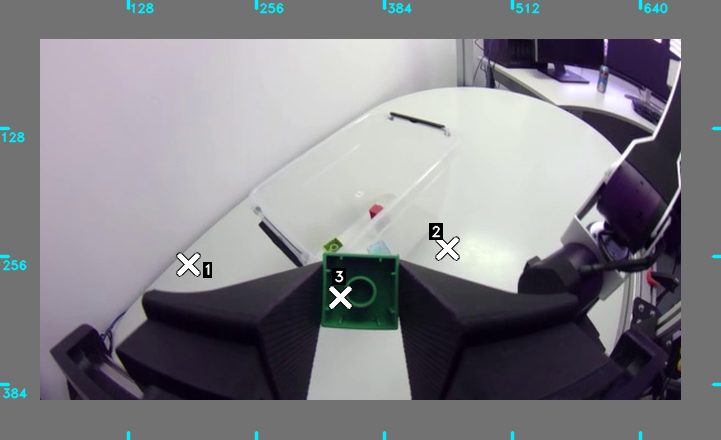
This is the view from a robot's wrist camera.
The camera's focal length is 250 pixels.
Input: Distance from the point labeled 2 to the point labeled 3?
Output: approx 36.0 cm
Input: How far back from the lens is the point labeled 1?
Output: Estimated at 49.9 cm.
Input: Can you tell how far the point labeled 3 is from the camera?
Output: Around 9.6 cm.
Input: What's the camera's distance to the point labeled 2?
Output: Around 41.8 cm.
